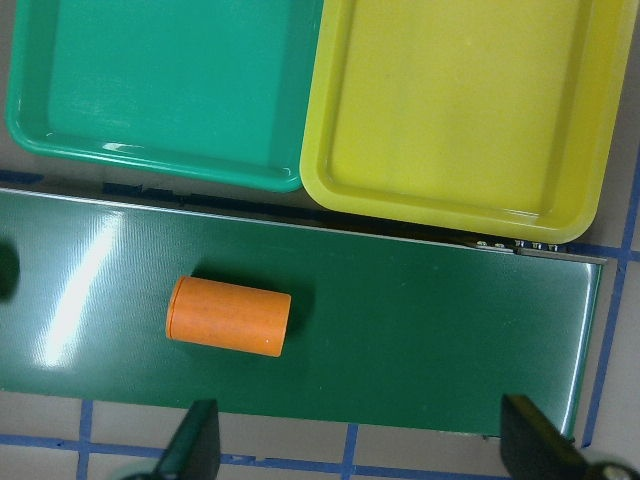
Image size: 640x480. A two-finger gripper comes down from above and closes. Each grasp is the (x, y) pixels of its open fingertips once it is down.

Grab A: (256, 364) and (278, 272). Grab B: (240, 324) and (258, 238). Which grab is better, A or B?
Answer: A

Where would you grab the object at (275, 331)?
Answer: [[223, 355], [238, 269]]

